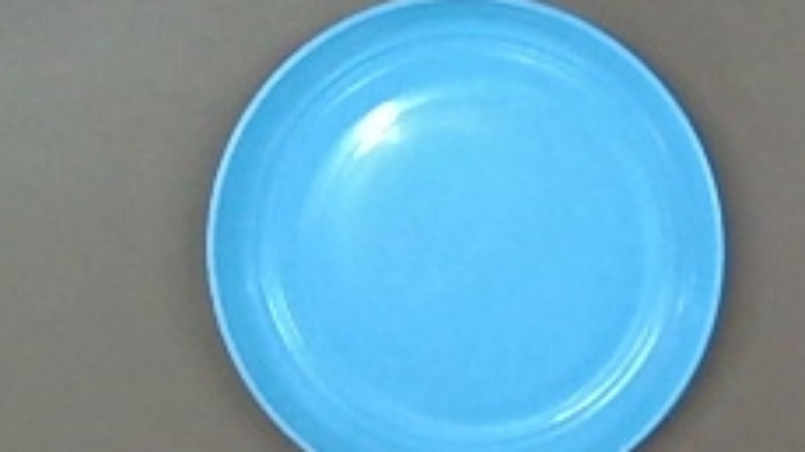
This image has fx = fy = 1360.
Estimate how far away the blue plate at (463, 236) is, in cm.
52.9
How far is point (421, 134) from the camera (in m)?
0.531
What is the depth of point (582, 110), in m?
0.530
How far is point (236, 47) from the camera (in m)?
0.533
